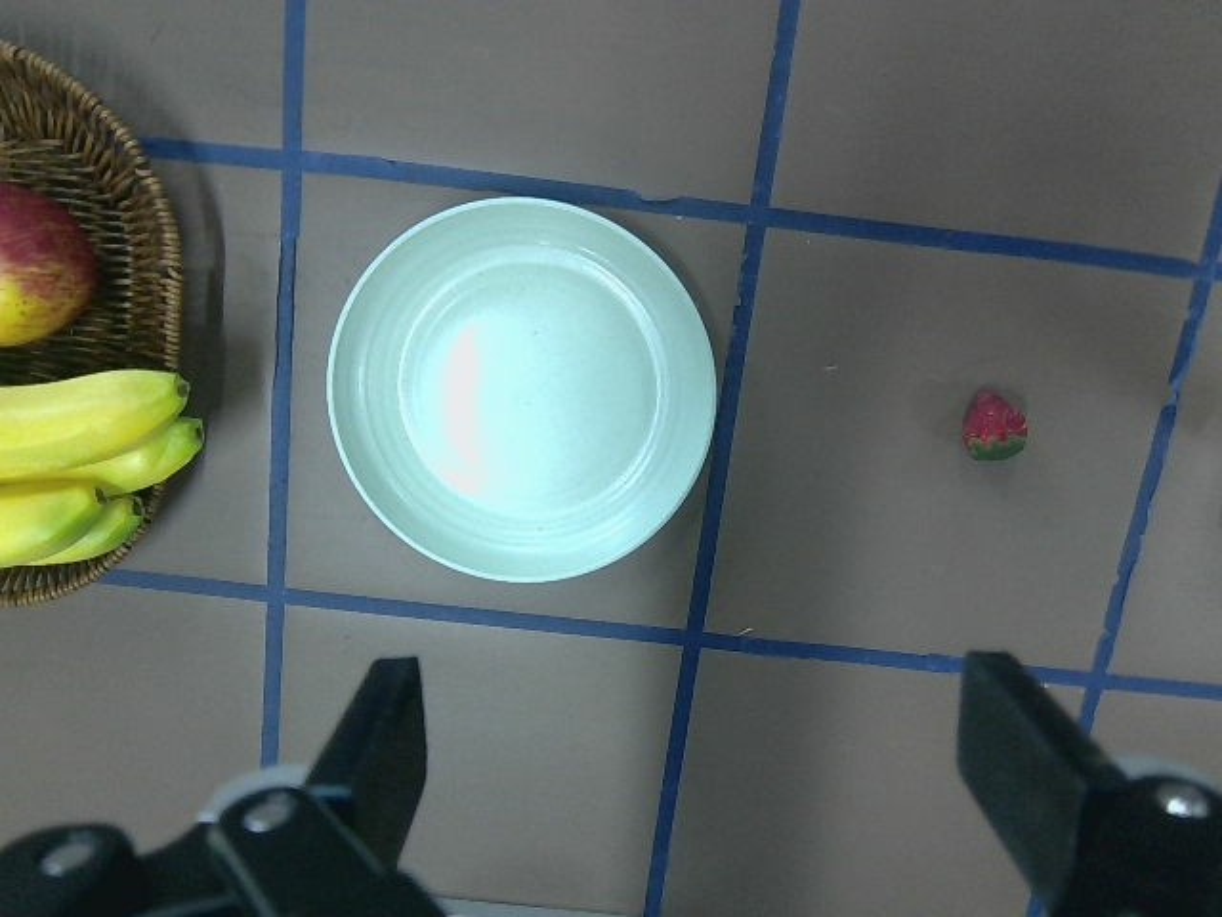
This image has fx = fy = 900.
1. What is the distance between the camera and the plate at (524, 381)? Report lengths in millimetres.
467
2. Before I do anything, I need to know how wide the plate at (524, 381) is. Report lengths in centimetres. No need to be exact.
20
